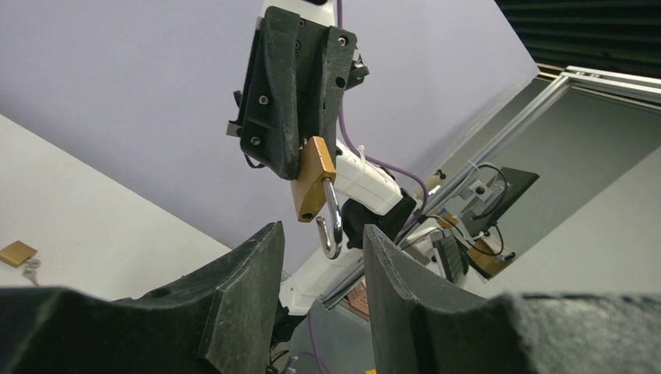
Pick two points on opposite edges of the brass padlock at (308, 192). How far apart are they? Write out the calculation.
Actual size: about 4.3 cm
Endpoints: (300, 220), (325, 142)
Apparent size = sqrt((325 - 300)^2 + (220 - 142)^2) = 82 px
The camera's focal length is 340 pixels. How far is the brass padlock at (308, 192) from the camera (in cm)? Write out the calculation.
Distance from the camera = focal length * actual size / apparent size = 340 * 4.3 / 82 = 17.8 cm
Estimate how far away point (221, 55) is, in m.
0.74
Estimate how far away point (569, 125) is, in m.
2.94
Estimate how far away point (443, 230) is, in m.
0.95
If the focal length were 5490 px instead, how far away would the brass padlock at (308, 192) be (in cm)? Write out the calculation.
Distance from the camera = focal length * actual size / apparent size = 5490 * 4.3 / 82 = 287.9 cm
